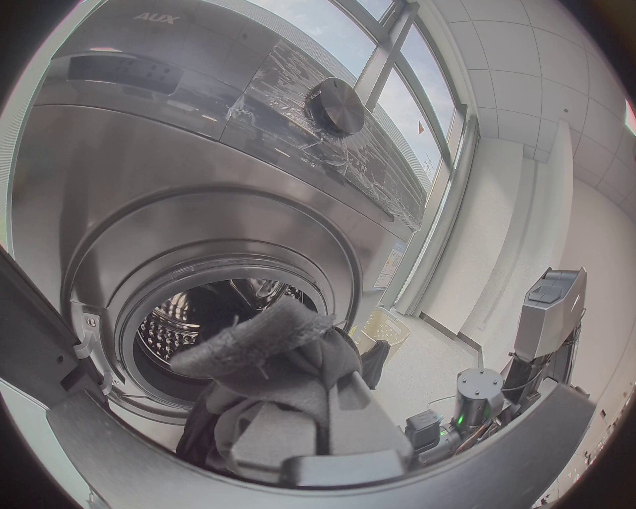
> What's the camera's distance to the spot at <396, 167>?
Approx. 223 mm.
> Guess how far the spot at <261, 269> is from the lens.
Approx. 175 mm.
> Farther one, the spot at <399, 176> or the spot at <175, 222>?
The spot at <399, 176>.
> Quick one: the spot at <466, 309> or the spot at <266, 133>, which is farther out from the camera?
The spot at <466, 309>.
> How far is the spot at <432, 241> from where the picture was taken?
Approx. 1771 mm.
